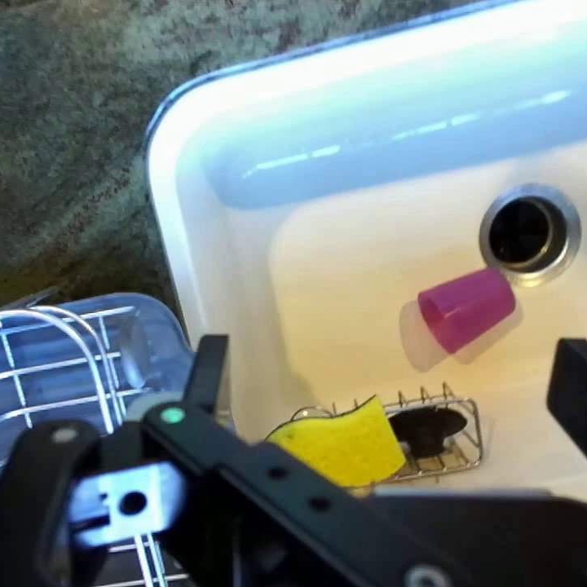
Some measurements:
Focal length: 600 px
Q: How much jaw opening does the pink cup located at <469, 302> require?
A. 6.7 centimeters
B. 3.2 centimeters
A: A
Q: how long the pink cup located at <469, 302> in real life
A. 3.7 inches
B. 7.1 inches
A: A
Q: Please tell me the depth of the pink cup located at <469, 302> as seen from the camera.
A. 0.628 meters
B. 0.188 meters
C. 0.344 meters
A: A
